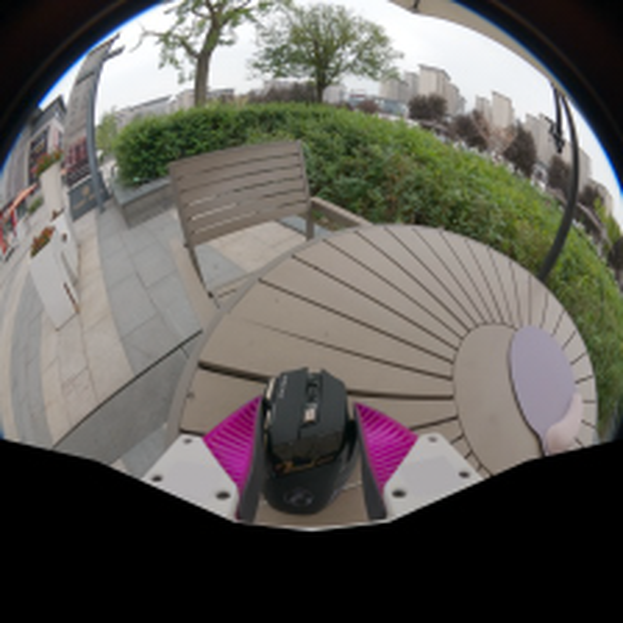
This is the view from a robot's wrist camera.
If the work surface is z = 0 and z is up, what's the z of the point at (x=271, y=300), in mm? It's 0 mm up.
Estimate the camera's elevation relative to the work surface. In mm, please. It's 217 mm up.
